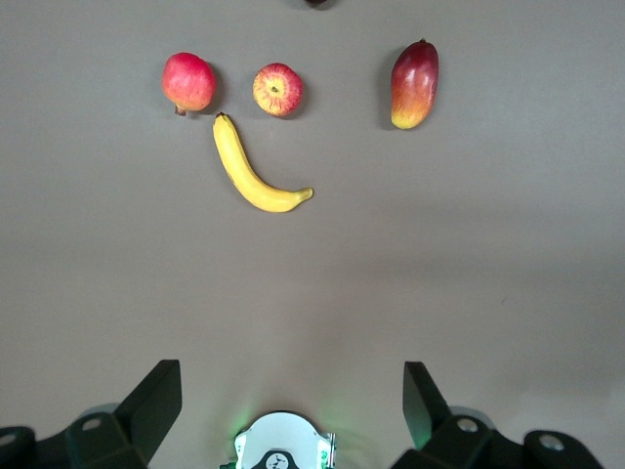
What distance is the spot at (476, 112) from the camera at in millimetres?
596 millimetres

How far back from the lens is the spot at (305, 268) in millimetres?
666 millimetres

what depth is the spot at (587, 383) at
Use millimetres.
712 millimetres

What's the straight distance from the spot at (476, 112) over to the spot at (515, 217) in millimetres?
188 millimetres

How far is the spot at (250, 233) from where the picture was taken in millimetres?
653 millimetres

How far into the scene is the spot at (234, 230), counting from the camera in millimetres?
653 millimetres

